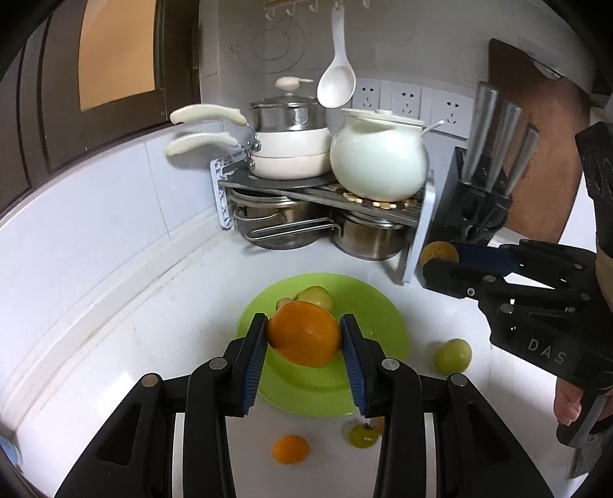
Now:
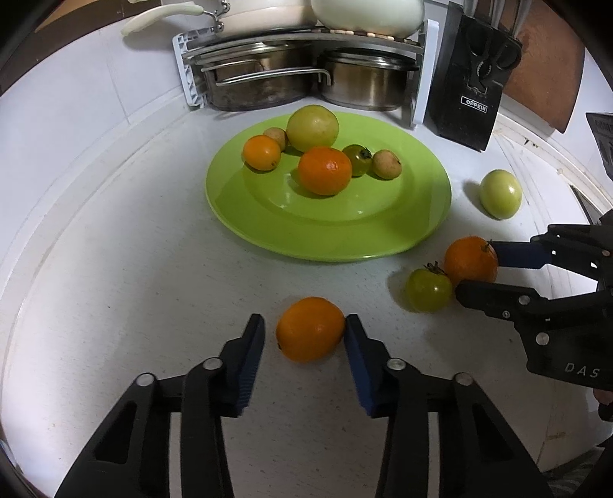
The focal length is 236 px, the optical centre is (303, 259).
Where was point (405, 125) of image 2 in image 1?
[397, 280]
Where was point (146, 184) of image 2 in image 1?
[186, 312]
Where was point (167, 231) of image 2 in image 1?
hidden
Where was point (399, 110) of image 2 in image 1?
[397, 256]
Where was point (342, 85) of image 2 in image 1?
[350, 239]
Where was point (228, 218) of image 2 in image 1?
hidden
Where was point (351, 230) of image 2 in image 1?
[326, 395]
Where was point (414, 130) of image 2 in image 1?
[404, 286]
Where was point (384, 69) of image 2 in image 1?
[387, 229]
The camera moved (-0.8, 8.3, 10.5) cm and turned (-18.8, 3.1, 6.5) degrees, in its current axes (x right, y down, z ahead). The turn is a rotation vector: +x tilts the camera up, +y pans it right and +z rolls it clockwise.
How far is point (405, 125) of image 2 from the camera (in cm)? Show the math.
Match in image 1: (397, 280)
Lens distortion: too large to triangulate
Depth by eye ≈ 27.6 cm
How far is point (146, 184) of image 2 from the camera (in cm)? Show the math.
Match in image 1: (186, 312)
Lens distortion: too large to triangulate
Depth by eye ≈ 22.2 cm
